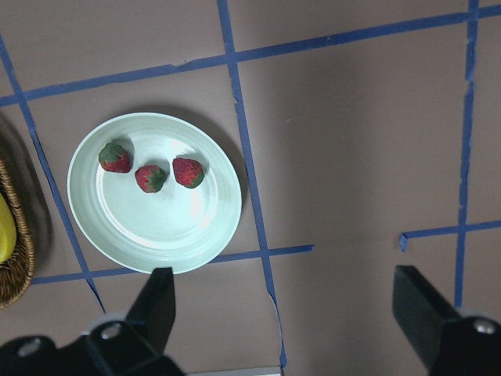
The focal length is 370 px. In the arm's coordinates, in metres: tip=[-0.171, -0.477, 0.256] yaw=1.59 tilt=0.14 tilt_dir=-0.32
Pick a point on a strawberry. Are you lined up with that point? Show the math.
Strawberry: pixel (189, 174)
Where the gripper would land: (283, 143)
Offset right in the picture ≈ -0.100 m
Offset up in the picture ≈ -0.025 m
Picture right, in the arm's axes = (cos(yaw), sin(yaw)) = (cos(1.59), sin(1.59)) = (-0.019, 1.000)
Picture up, in the arm's axes = (-sin(yaw), cos(yaw)) = (-1.000, -0.019)
Move = offset right × picture right + offset up × picture up = -0.100 × (-0.019, 1.000) + (-0.025) × (-1.000, -0.019) = (0.027, -0.100) m
New position = tip + move = (-0.171, -0.477) + (0.027, -0.100) = (-0.144, -0.577) m
Length of the move = √(0.027² + (-0.100)²) = 0.104 m
Lined up (within 0.02 m)? 0.104 ≥ 0.02, so no
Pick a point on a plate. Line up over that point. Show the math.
Plate: pixel (176, 227)
Where the gripper would land: (283, 143)
Offset right in the picture ≈ -0.128 m
Offset up in the picture ≈ -0.101 m
Picture right, in the arm's axes = (cos(yaw), sin(yaw)) = (cos(1.59), sin(1.59)) = (-0.019, 1.000)
Picture up, in the arm's axes = (-sin(yaw), cos(yaw)) = (-1.000, -0.019)
Move = offset right × picture right + offset up × picture up = -0.128 × (-0.019, 1.000) + (-0.101) × (-1.000, -0.019) = (0.103, -0.126) m
New position = tip + move = (-0.171, -0.477) + (0.103, -0.126) = (-0.068, -0.603) m
Length of the move = √(0.103² + (-0.126)²) = 0.163 m
Lined up before the move (within 0.02 m)? 0.163 ≥ 0.02, so no
